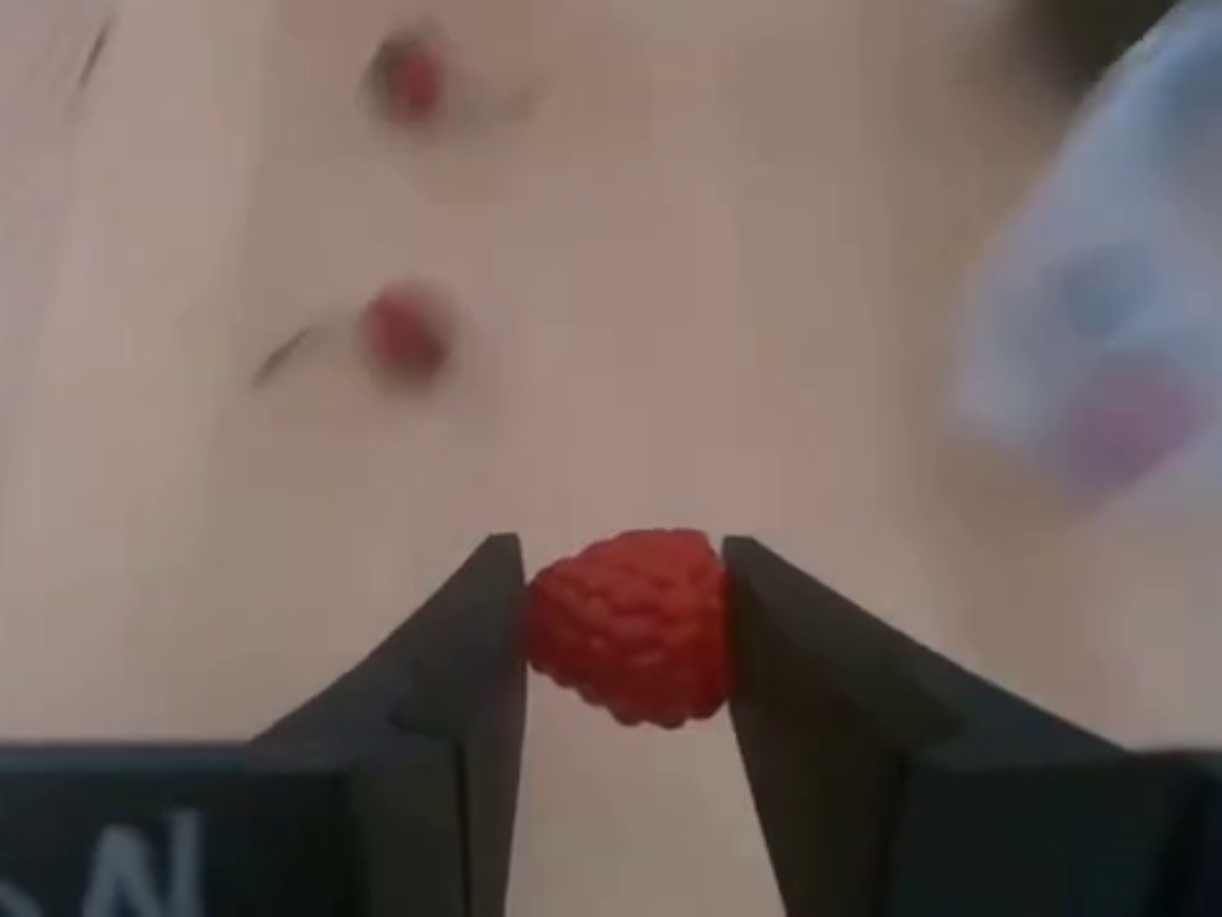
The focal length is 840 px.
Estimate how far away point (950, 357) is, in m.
0.242
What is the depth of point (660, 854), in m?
0.189
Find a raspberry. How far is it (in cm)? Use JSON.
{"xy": [625, 610], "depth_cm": 9.5}
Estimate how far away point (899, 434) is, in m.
0.232
